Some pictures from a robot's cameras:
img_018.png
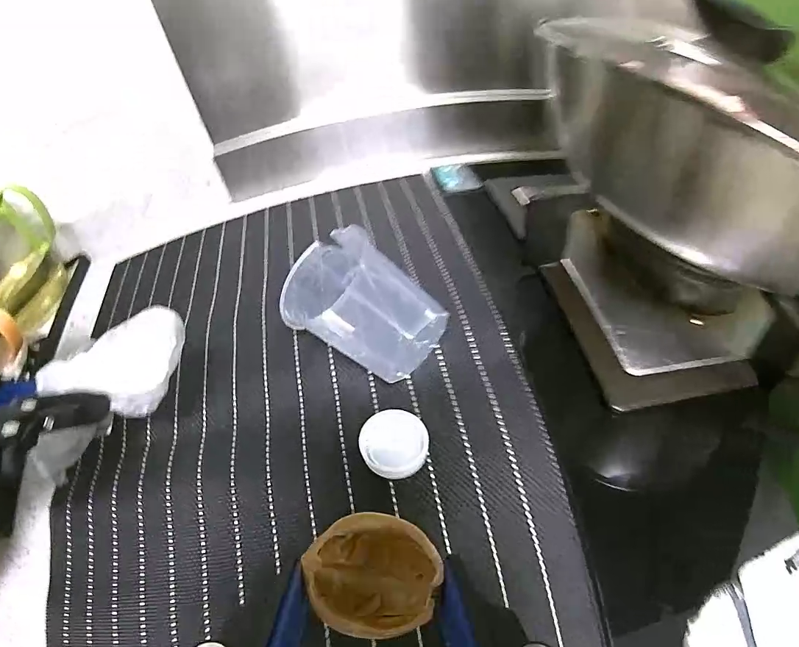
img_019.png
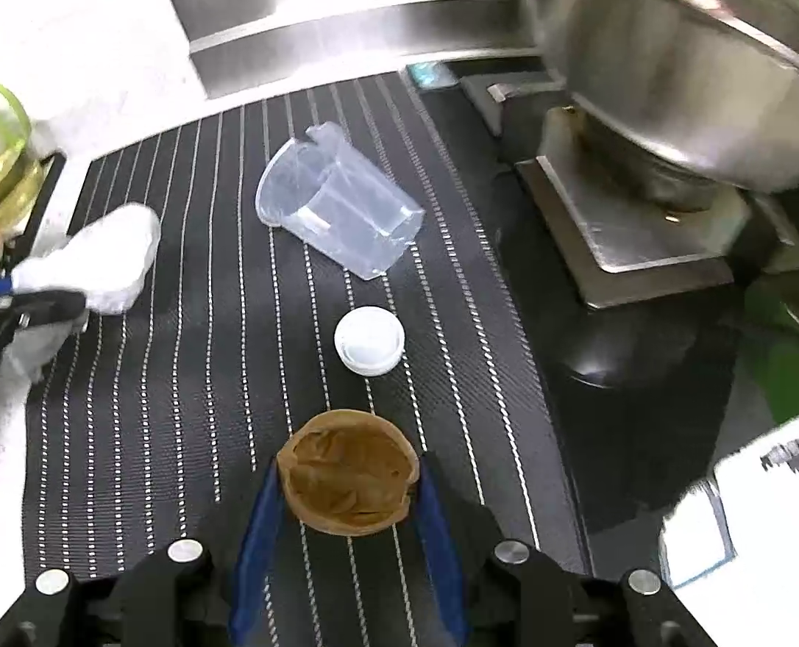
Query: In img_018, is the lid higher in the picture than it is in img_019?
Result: no
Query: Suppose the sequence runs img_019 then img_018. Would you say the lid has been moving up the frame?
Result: no
